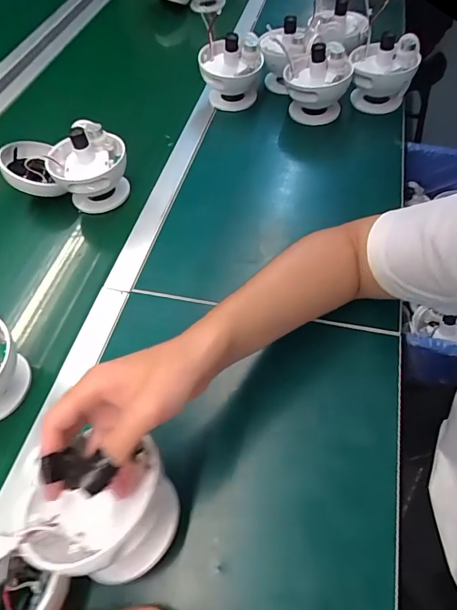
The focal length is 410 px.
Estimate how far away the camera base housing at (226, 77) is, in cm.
78.7
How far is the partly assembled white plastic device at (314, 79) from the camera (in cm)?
74.2
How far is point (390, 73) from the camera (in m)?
0.695
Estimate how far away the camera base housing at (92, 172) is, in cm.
63.7
